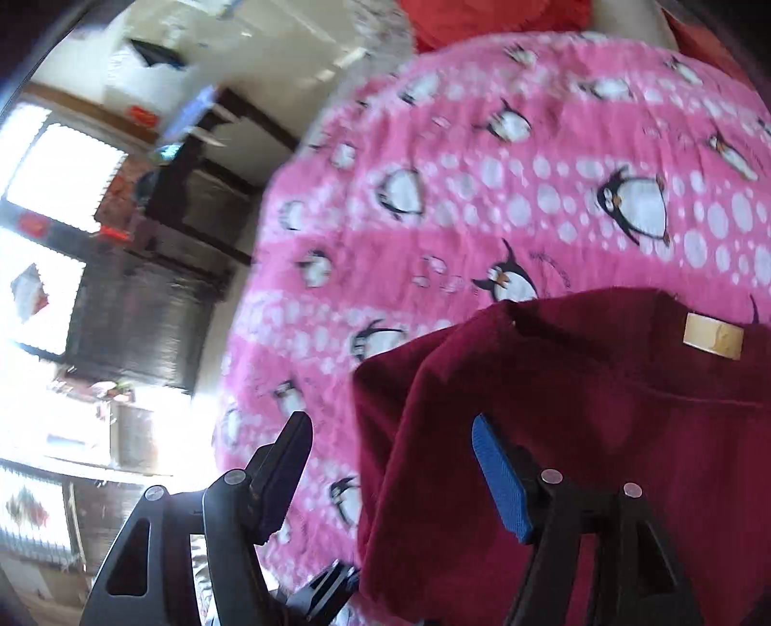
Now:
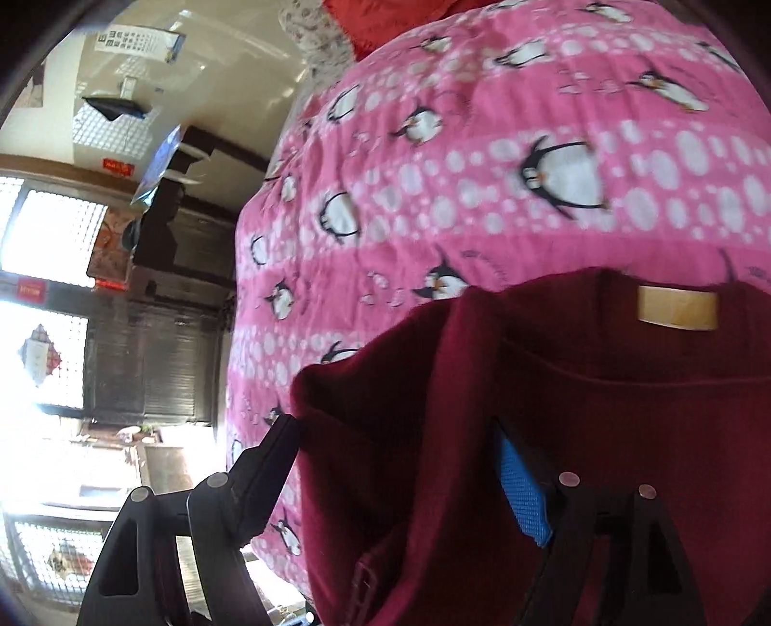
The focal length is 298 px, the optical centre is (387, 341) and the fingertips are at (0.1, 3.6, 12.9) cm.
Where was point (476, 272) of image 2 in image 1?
[542, 274]
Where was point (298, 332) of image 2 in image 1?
[331, 304]
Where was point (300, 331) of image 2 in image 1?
[334, 303]
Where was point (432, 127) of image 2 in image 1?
[520, 129]
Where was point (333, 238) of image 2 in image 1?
[390, 213]
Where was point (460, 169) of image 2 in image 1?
[545, 175]
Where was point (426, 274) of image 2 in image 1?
[489, 266]
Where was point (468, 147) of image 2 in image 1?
[555, 156]
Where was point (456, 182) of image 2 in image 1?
[537, 186]
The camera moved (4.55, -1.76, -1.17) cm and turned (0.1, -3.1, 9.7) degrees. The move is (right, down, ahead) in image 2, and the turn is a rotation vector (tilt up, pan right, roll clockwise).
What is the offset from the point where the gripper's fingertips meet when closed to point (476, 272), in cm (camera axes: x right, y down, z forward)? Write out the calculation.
Match in image 1: (542, 274)
Lens distortion: too large to triangulate
Depth ≈ 17.3 cm
Right of the camera ≈ 5.4 cm
Down from the camera ≈ -4.2 cm
From the fingertips = (right, down, depth) − fingertips = (5.4, -4.2, 17.3) − (0.1, 3.6, 12.9) = (5.3, -7.8, 4.4) cm
Is that point where the fingertips would close? no
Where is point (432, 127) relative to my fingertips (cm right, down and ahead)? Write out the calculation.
Match in image 1: (520, 129)
Lens distortion: too large to triangulate
Depth ≈ 17.1 cm
Right of the camera ≈ 3.2 cm
Down from the camera ≈ -15.3 cm
From the fingertips = (right, down, depth) − fingertips = (3.2, -15.3, 17.1) − (0.1, 3.6, 12.9) = (3.1, -18.9, 4.2) cm
Is that point where the fingertips would close? no
